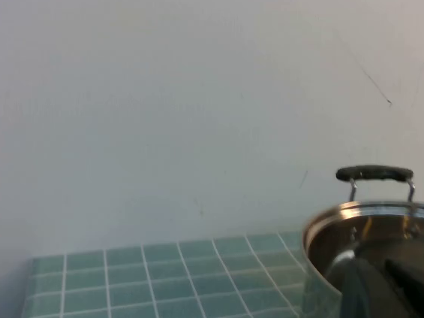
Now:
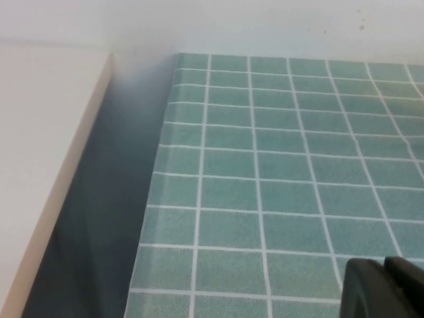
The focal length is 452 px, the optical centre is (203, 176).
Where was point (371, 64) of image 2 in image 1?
[216, 240]
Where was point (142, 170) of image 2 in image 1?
out of view
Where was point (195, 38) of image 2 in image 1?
[48, 242]
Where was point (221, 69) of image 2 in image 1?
[77, 268]
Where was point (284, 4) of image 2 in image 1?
[129, 201]
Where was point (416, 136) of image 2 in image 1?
[262, 310]
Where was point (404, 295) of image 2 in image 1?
on the gripper
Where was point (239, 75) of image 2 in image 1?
[95, 273]
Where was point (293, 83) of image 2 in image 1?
[149, 272]
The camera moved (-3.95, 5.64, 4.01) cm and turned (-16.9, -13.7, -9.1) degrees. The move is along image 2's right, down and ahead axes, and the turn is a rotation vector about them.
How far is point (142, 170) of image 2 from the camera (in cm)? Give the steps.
Match in image 1: out of view, so can't triangulate
Estimated depth ≈ 67.5 cm
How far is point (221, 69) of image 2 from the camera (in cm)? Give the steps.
Match in image 1: (77, 268)
Lens distortion: small
Corrected for the turn = (77, 268) rotated by (16.9, 13.7, 9.1) degrees = (187, 121)
Parallax in y = 121 − 69 = 52 px
Pixels from centre = 121 − 176 = -55 px
Depth = (focal length × move down − pixels from centre × move ahead) / parallax = (452 × 5.64 − (-55) × 4.01) / 52 = (2549.28 − (-220.55)) / 52 = 2769.83 / 52 = 53.3 cm
